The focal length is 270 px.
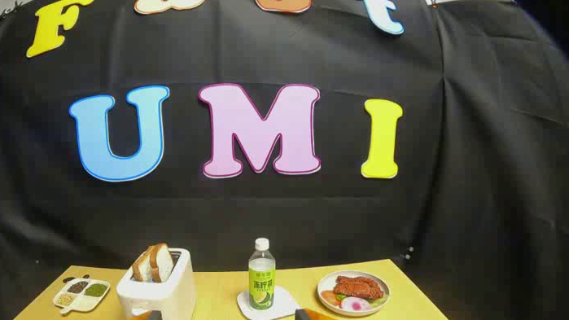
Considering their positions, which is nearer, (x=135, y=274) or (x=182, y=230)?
(x=135, y=274)

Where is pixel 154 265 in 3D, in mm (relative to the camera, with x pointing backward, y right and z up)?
(-456, -263, -243)

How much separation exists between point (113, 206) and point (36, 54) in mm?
791

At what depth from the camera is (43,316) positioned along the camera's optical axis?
14.23 inches

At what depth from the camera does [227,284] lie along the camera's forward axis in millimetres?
685

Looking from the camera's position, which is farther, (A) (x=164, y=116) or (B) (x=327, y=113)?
(B) (x=327, y=113)

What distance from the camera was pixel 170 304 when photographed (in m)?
0.395

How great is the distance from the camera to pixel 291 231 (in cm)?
84.0

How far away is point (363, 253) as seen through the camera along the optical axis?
0.910 meters

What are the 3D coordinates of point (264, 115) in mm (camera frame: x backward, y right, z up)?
(-800, -54, 156)

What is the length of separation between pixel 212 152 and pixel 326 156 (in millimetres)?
353

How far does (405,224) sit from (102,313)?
107.6 centimetres

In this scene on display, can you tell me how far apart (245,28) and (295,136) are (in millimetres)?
442

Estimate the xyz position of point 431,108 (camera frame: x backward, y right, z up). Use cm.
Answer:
(-94.1, 59.1, 26.2)

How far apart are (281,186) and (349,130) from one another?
0.309m

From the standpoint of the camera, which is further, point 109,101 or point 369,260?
point 369,260

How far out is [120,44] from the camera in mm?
691

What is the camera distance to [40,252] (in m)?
0.648

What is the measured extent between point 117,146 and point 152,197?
0.221m

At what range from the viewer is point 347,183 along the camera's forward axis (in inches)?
34.30

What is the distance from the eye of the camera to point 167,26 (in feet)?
2.370
